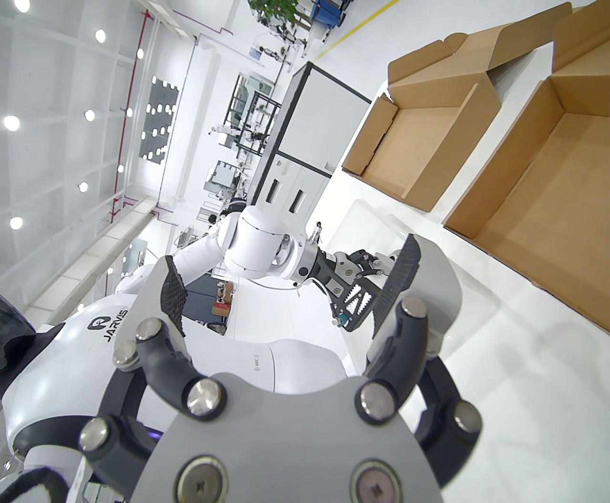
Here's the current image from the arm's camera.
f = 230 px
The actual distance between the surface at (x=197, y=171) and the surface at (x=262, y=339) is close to 4.74 meters.
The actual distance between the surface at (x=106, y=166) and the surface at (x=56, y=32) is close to 2.81 meters.
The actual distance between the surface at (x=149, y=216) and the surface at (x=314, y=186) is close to 6.18 meters.
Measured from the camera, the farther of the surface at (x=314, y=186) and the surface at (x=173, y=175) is the surface at (x=173, y=175).
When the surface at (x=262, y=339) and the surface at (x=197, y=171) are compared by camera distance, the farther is the surface at (x=197, y=171).
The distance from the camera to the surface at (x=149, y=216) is 5.99 meters.
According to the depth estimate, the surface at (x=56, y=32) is 2.67 meters from the camera.
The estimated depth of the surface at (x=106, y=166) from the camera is 5.04 meters.
